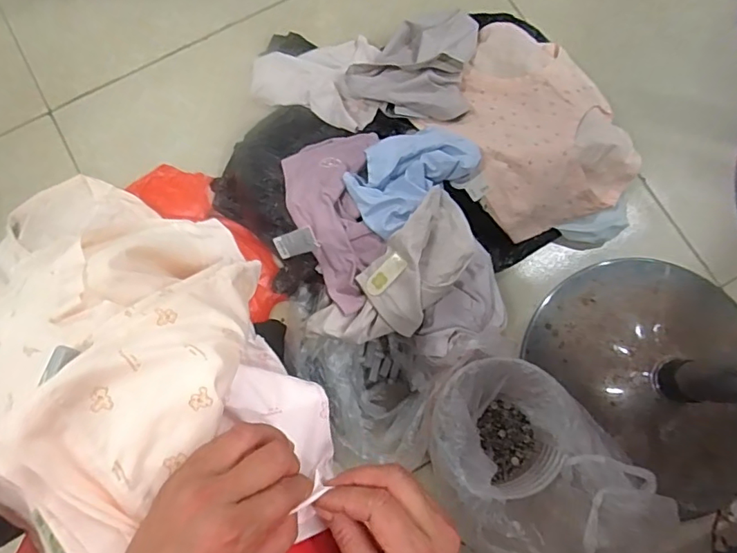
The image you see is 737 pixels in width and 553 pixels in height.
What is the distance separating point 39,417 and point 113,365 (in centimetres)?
4.4

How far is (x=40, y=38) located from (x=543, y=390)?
104.7cm

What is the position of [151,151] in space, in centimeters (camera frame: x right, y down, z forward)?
(-37.7, -21.6, 88.9)

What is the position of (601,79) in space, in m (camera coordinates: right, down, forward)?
(0.412, -0.349, 0.908)

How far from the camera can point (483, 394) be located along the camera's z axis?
0.643 metres

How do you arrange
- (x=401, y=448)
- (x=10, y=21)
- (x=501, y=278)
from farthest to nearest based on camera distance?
1. (x=10, y=21)
2. (x=501, y=278)
3. (x=401, y=448)

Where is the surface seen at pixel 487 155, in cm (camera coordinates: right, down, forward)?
(17.6, -17.8, 75.8)

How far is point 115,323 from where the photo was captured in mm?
319

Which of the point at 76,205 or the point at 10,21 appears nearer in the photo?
the point at 76,205

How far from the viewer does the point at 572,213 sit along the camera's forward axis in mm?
789

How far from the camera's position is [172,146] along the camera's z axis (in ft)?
2.931

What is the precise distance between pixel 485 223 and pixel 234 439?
59.7 centimetres

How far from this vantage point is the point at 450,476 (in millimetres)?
582

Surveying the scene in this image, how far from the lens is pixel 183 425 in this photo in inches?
12.19

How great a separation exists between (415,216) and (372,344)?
0.217m

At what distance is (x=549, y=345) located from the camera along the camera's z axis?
782 millimetres

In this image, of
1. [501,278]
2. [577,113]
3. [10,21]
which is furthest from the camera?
[10,21]

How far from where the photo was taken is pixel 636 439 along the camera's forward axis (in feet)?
2.471

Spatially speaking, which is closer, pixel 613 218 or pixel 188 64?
pixel 613 218

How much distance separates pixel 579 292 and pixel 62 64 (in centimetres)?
97.7

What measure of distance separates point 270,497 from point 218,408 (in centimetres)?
6.8

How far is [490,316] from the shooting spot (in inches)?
29.10

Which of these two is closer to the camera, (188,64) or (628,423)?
(628,423)
